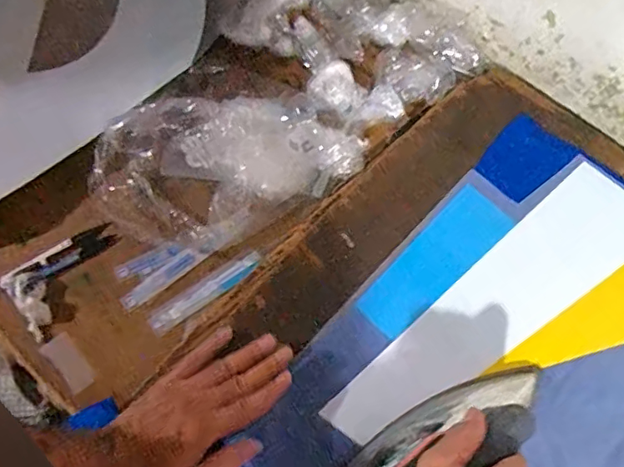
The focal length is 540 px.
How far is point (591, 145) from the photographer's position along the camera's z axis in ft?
1.955

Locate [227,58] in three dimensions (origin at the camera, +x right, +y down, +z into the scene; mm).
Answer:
(-99, -204, 628)

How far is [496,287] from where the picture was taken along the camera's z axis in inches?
21.23

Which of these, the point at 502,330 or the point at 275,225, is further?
the point at 275,225

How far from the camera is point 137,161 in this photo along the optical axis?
0.601 metres

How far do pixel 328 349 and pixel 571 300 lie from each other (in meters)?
0.248

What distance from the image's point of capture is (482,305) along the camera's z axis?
533 mm

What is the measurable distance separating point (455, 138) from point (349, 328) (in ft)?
0.798

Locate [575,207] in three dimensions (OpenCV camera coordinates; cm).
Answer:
(27.7, -2.8, 56.7)

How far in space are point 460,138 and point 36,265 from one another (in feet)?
1.558

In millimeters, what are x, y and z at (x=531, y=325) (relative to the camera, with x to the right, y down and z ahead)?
(215, 90, 527)

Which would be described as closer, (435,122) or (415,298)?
(415,298)

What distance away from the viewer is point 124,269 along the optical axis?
575 mm

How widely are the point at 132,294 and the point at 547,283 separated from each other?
0.428 meters

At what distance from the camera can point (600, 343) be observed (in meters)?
0.520

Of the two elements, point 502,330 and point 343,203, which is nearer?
point 502,330

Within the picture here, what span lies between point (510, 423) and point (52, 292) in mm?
453

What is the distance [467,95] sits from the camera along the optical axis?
608 mm

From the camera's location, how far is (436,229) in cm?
55.3

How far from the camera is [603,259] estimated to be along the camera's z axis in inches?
21.64

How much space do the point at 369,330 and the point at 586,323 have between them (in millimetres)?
213
